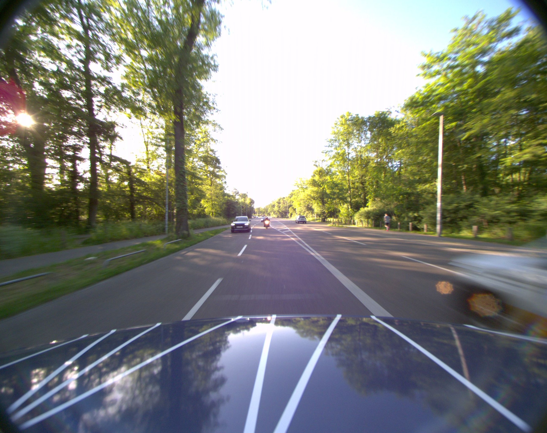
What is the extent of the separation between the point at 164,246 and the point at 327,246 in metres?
8.83

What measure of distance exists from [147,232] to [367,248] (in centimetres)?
1491

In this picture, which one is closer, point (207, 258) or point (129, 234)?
point (207, 258)

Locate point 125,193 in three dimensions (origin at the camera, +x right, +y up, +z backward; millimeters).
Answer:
(-14990, 2545, -19247)

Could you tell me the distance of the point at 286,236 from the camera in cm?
1532

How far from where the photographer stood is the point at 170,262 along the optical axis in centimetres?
759

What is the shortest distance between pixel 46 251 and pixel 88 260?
2.76 metres

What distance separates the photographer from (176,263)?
7361 mm

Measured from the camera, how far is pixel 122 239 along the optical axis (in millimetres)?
12093

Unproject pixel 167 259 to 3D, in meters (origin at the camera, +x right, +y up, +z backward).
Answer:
(-4.56, -1.74, -8.17)

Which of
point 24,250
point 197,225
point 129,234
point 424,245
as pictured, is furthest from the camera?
point 197,225

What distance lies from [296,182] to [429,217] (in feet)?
214

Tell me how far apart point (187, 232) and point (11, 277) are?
281 inches

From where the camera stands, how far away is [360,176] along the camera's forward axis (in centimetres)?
3502

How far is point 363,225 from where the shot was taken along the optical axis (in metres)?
27.7

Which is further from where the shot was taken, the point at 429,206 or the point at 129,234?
the point at 429,206

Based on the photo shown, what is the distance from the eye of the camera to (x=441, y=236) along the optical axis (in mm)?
13560

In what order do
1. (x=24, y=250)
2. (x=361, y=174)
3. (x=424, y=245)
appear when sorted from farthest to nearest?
(x=361, y=174)
(x=424, y=245)
(x=24, y=250)

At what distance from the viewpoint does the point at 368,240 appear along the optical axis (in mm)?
12826

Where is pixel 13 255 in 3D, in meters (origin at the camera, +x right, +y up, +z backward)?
(-9.58, -1.36, -7.06)

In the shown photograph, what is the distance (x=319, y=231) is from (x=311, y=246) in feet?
30.6

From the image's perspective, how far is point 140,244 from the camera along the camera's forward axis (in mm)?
11467

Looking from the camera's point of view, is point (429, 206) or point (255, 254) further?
point (429, 206)
